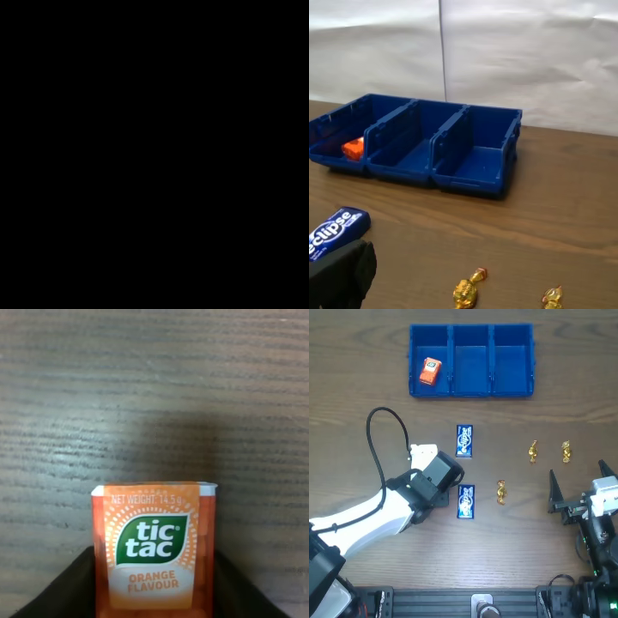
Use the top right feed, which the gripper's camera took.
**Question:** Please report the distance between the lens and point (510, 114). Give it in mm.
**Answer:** approximately 458 mm

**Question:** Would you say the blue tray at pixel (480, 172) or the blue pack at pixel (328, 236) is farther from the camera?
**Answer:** the blue tray

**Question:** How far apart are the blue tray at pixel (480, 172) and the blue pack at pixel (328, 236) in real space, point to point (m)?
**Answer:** approximately 0.217 m

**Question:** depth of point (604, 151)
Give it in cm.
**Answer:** approximately 49.0 cm

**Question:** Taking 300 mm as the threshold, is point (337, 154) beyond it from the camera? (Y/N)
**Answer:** Y

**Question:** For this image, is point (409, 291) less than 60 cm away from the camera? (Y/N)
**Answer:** Y

